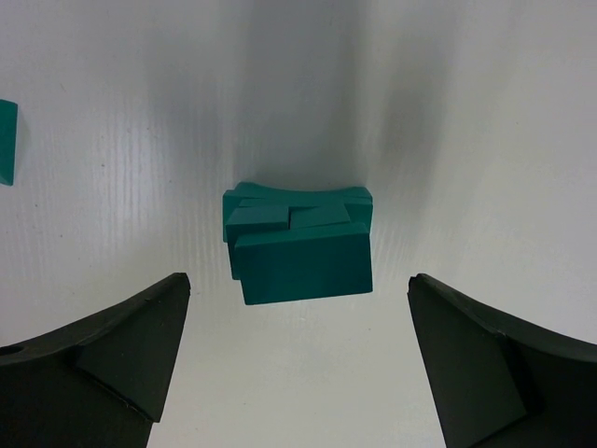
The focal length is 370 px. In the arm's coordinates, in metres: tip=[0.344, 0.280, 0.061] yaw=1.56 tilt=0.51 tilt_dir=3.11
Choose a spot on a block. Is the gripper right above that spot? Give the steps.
Block: pixel (312, 261)
Where the gripper would land: (298, 281)
Offset right in the picture ≈ 0.005 m
Offset up in the picture ≈ 0.012 m
Picture right, in the arm's axes = (cos(yaw), sin(yaw)) = (cos(1.56), sin(1.56)) = (0.011, 1.000)
Picture up, in the arm's axes = (-sin(yaw), cos(yaw)) = (-1.000, 0.011)
Move = offset right · picture right + offset up · picture up = 0.005 · (0.011, 1.000) + 0.012 · (-1.000, 0.011) = (-0.012, 0.005) m
Goal = tip + move = (0.344, 0.280) + (-0.012, 0.005) = (0.332, 0.285) m
Distance to move = √((-0.012)² + 0.005²) = 0.013 m
Lined up (within 0.02 m)? 0.013 < 0.02, so yes
